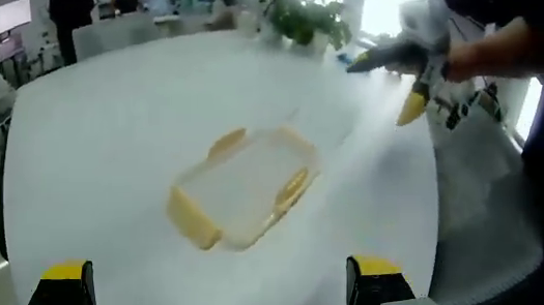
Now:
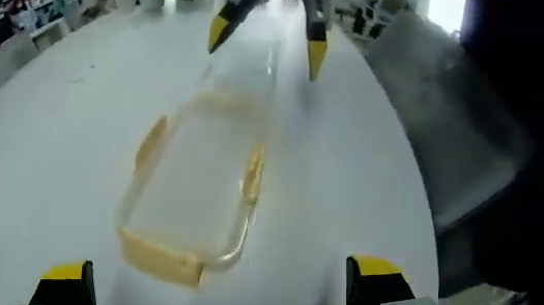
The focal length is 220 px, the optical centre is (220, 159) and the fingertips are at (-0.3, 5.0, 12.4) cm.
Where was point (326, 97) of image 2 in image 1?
[383, 167]
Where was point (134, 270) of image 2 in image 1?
[168, 217]
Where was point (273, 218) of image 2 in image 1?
[290, 231]
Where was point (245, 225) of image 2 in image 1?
[266, 226]
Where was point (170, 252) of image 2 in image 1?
[201, 215]
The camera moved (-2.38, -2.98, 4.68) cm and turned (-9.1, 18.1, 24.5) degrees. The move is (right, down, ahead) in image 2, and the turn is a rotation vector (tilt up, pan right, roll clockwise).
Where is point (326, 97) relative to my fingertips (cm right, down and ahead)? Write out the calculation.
Same point in image 1: (383, 167)
Lens distortion: too large to triangulate
Estimated depth ≈ 28.3 cm
Right of the camera ≈ 15.4 cm
Down from the camera ≈ -9.0 cm
From the fingertips = (right, down, depth) − fingertips = (15.4, -9.0, 28.3) − (-0.3, 5.0, 12.4) = (15.7, -14.0, 15.9) cm
Between the fingers? no
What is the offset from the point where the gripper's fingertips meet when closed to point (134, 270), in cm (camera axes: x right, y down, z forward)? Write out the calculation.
Same point in image 1: (168, 217)
Lens distortion: too large to triangulate
Estimated depth ≈ 14.8 cm
Right of the camera ≈ -6.8 cm
Down from the camera ≈ 8.7 cm
From the fingertips = (right, down, depth) − fingertips = (-6.8, 8.7, 14.8) − (-0.3, 5.0, 12.4) = (-6.5, 3.7, 2.4) cm
Between the fingers? no
